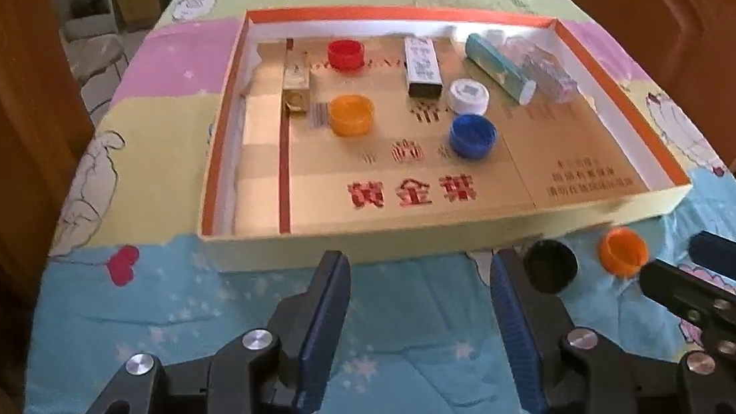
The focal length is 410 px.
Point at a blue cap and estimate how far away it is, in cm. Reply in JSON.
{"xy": [472, 135], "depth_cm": 27.4}
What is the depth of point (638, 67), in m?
0.431
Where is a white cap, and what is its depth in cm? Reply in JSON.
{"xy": [469, 95], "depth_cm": 29.3}
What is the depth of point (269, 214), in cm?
21.4
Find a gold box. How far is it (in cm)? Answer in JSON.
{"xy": [296, 87], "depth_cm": 25.8}
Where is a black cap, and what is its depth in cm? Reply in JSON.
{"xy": [551, 265], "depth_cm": 21.2}
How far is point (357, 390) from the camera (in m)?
0.158
